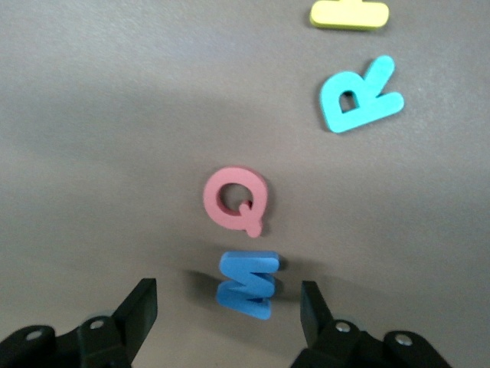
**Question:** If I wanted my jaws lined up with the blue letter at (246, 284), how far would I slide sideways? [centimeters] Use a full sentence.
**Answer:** Centering the tool tip on the blue letter at (246, 284) calls for a sideways translation of 1.0cm right.

